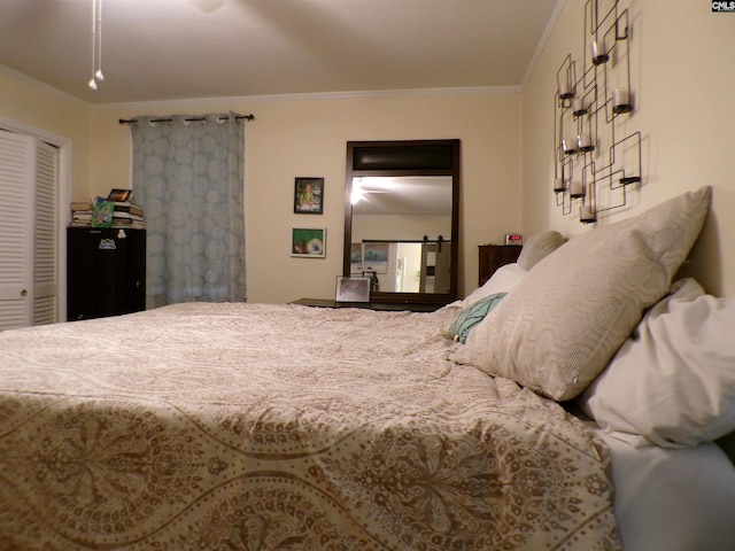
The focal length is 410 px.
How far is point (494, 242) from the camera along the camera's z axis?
3.52 metres

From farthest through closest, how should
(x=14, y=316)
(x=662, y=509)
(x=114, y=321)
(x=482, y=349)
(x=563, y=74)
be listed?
(x=14, y=316) → (x=563, y=74) → (x=114, y=321) → (x=482, y=349) → (x=662, y=509)

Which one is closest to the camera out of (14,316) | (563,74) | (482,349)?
(482,349)

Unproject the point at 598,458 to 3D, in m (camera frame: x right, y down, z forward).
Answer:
(0.38, 0.30, 0.67)

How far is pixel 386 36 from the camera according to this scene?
8.95 ft

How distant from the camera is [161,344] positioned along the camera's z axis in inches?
56.3

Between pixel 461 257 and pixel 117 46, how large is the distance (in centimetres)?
303

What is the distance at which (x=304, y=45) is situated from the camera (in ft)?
9.34

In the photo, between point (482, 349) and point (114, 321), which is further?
point (114, 321)

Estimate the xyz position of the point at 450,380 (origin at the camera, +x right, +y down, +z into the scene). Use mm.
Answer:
(208, 262, 1024)

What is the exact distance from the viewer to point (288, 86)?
3.54m

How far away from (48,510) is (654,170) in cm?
179

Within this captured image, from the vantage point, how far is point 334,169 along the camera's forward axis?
12.2 feet

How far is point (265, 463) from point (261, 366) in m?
0.44

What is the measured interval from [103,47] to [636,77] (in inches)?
129

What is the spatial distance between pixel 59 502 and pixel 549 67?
3.08m

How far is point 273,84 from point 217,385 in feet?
10.5

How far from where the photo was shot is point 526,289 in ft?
3.50

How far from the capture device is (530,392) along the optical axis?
90cm

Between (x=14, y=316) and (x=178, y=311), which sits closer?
(x=178, y=311)

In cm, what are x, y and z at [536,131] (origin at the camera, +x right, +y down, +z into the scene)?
(122, -103, 295)

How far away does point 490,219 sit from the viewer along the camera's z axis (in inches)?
139

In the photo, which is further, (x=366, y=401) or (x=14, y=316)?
(x=14, y=316)
